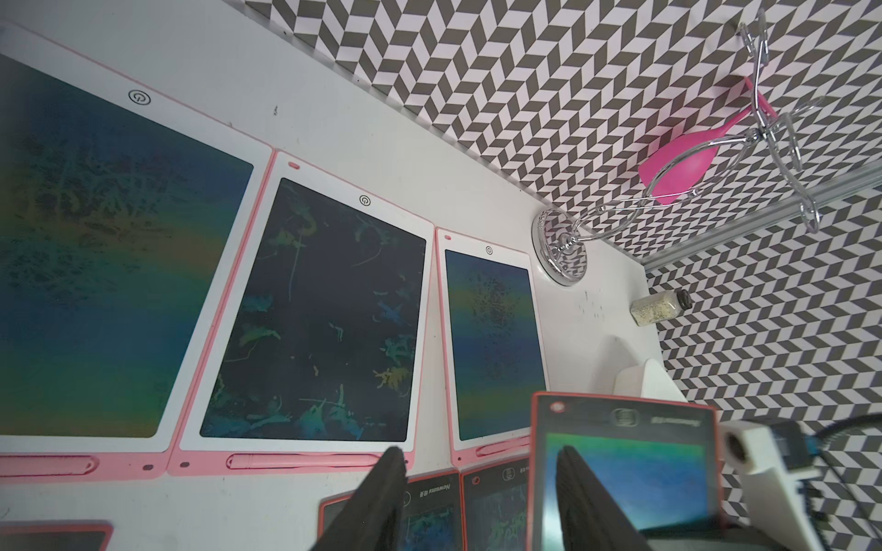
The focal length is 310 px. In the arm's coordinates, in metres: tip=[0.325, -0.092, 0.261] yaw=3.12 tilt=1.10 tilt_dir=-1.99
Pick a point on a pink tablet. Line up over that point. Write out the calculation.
Pink tablet: at (130, 188)
Where the gripper would land: (292, 467)
Gap right in the picture ≈ -0.169 m
Gap up in the picture ≈ 0.187 m
Picture right, in the arm's axes = (cos(yaw), sin(yaw)) = (cos(3.12), sin(3.12)) = (-1.000, 0.022)
Picture up, in the arm's axes = (-sin(yaw), cos(yaw)) = (-0.022, -1.000)
Move = gap right × picture right + gap up × picture up = -0.169 × (-1.000, 0.022) + 0.187 × (-0.022, -1.000) = (0.165, -0.191) m
Target = tip + move = (0.325, -0.092) + (0.165, -0.191) = (0.490, -0.283) m
Distance to move = √(0.165² + (-0.191)²) = 0.252 m
Already lined up (within 0.02 m)? 0.252 ≥ 0.02, so no
